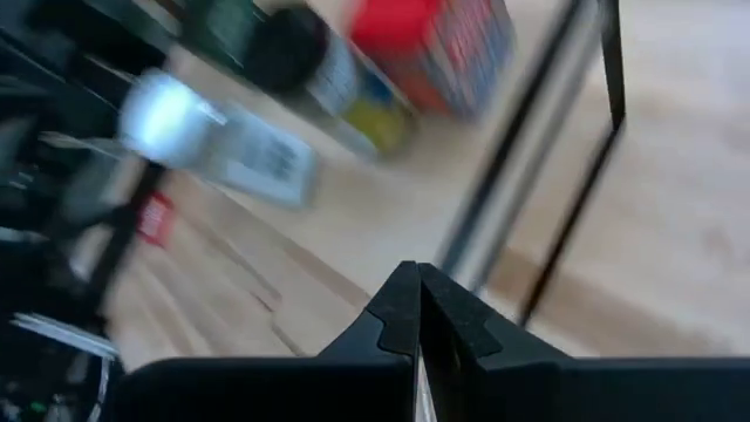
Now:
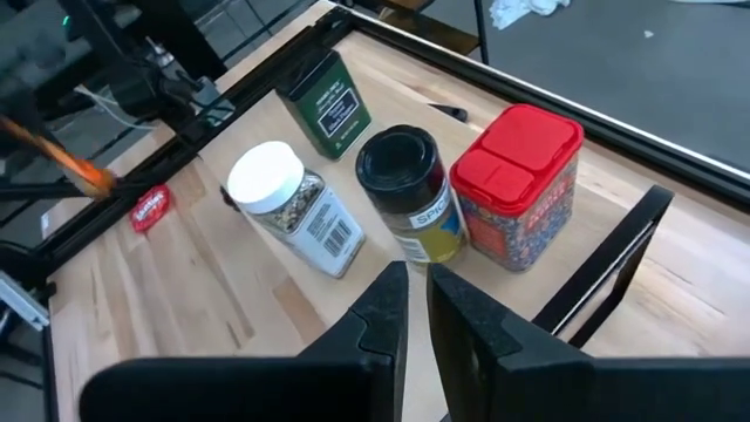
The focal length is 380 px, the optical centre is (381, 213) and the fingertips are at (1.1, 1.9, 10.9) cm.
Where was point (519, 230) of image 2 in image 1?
[445, 71]
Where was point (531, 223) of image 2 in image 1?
[460, 59]
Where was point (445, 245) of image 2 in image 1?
[386, 124]
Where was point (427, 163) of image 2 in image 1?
[297, 32]
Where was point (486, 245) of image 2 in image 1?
[433, 106]
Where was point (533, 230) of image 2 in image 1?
[467, 65]
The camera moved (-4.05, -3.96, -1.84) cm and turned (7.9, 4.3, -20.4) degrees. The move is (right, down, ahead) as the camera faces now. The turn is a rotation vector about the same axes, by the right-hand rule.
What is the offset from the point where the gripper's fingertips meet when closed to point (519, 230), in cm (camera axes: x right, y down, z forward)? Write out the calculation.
Match in image 1: (445, 71)
Lens distortion: small
Without the rotation = (445, 71) rotated by (-7.9, -4.3, 20.4) degrees = (449, 153)
Parallax in y = 153 - 230 = -77 px
Pixels from centre = 153 - 213 = -60 px
Depth = (focal length * move down - pixels from centre * move ahead) / parallax = (380 * (-3.96) - (-60) * (-1.84)) / (-77) = (-1504.8 - 110.4) / (-77) = -1615.2 / (-77) = 21.0 cm
Right of the camera = (x - centre x) * depth / focal length = (519 - 381) * 21.0 / 380 = 7.6 cm
Down from the camera = (y - centre y) * depth / focal length = (230 - 213) * 21.0 / 380 = 0.9 cm
Offset = (right, down, depth) - fingertips = (7.6, 0.9, 21.0) - (1.1, 1.9, 10.9) = (6.5, -1.0, 10.1) cm
If I closed now, would that point be between the fingertips? no
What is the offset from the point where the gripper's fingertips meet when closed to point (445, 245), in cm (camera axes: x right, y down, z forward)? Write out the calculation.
Match in image 1: (386, 124)
Lens distortion: small
Without the rotation = (386, 124) rotated by (-7.9, -4.3, 20.4) degrees = (379, 179)
Parallax in x = 379 - 445 = -66 px
Pixels from centre = 379 - 381 = -2 px
Depth = (focal length * move right - pixels from centre * move ahead) / parallax = (380 * (-4.05) - (-2) * (-1.84)) / (-66) = (-1539 - 3.68) / (-66) = -1542.68 / (-66) = 23.4 cm
Right of the camera = (x - centre x) * depth / focal length = (445 - 381) * 23.4 / 380 = 3.9 cm
Down from the camera = (y - centre y) * depth / focal length = (245 - 213) * 23.4 / 380 = 2.0 cm
Offset = (right, down, depth) - fingertips = (3.9, 2.0, 23.4) - (1.1, 1.9, 10.9) = (2.8, 0.1, 12.5) cm
If I closed now, would that point be between the fingertips? no
